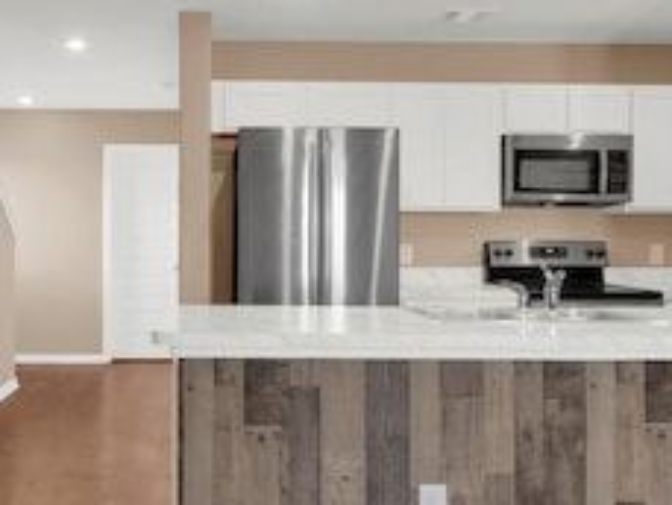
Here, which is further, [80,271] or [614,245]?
[80,271]

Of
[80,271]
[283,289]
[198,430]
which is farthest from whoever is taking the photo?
[80,271]

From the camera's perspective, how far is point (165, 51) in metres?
5.62

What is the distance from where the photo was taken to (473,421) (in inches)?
109

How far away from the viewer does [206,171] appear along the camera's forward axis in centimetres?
462

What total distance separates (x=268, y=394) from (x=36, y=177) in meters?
6.02

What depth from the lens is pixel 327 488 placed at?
2701mm

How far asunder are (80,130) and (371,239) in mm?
4430

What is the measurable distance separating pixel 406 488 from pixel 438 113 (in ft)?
8.94

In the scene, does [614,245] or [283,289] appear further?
[614,245]

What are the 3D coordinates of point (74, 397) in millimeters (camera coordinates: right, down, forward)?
(-1972, 1092, 6421)

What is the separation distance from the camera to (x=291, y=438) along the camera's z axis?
2.69m

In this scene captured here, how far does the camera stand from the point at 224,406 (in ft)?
8.74

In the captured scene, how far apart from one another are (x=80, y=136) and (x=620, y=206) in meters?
4.97

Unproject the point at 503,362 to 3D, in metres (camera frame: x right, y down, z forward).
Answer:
(0.50, 0.34, 2.81)

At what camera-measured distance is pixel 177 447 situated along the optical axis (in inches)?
105

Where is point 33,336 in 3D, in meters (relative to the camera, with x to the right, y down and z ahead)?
(-2.86, 0.79, 8.01)

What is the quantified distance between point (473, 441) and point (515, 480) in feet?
0.58

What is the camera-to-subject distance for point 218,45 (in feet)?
17.4

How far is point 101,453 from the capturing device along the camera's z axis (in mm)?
4779

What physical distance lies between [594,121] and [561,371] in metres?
2.60

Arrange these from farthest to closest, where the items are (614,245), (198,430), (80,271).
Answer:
(80,271), (614,245), (198,430)
